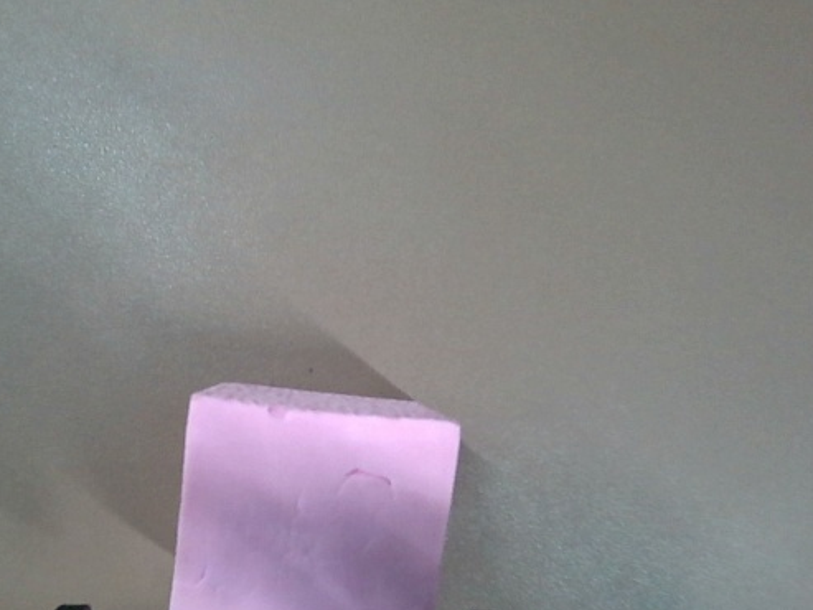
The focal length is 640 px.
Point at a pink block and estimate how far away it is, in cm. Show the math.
Location: (319, 493)
Edge pixels: (179, 524), (441, 550)
Span in pixels = √((441 − 179)² + (550 − 524)²) = 263 px
True span ≈ 5.8 cm
Depth = focal length × true span / span in pixels = 640 × 5.8 / 263 = 14.1 cm
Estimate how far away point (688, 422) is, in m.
0.201
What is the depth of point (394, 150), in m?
0.192
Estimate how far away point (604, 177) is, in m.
0.194
